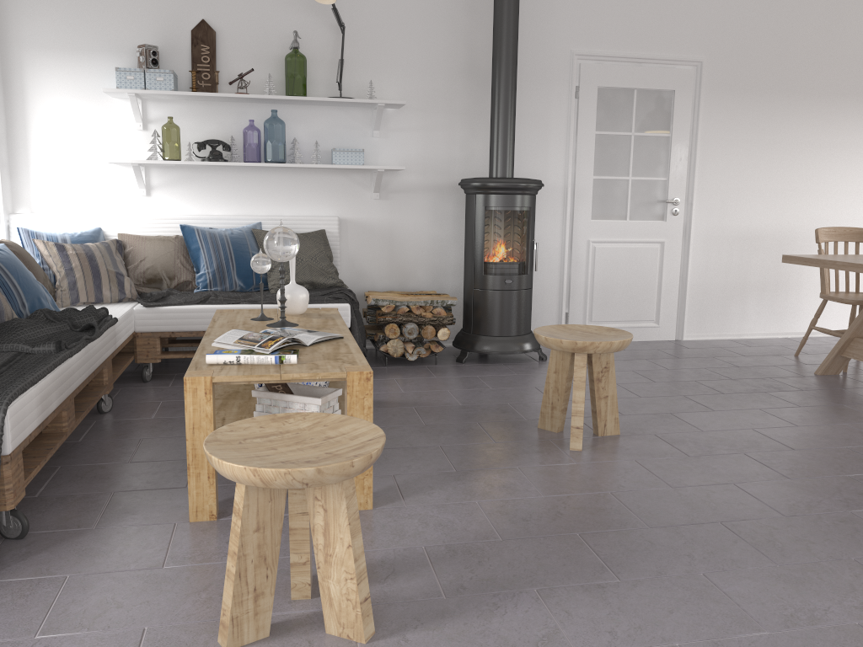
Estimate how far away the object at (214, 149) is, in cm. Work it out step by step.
Edge pixels: (193, 149), (231, 150)
Actual span: about 23.8 cm
Span in pixels = sqrt((231 - 193)^2 + (150 - 149)^2) = 38 px
Focal length: about 750 px
Depth = focal length * actual span / span in pixels = 750 * 23.8 / 38 = 469.7 cm
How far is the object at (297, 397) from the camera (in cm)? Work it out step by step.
Edge pixels: (251, 395), (342, 391)
Actual span: about 32.6 cm
Span in pixels = sqrt((342 - 251)^2 + (395 - 391)^2) = 91 px
Depth = focal length * actual span / span in pixels = 750 * 32.6 / 91 = 268.7 cm
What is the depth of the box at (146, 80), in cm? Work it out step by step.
Edge pixels: (115, 78), (177, 80)
Actual span: about 38.3 cm
Span in pixels = sqrt((177 - 115)^2 + (80 - 78)^2) = 62 px
Depth = focal length * actual span / span in pixels = 750 * 38.3 / 62 = 463.3 cm
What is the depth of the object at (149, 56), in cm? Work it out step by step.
Edge pixels: (147, 44), (148, 69)
Actual span: about 15.4 cm
Span in pixels = sqrt((148 - 147)^2 + (69 - 44)^2) = 25 px
Depth = focal length * actual span / span in pixels = 750 * 15.4 / 25 = 462.0 cm
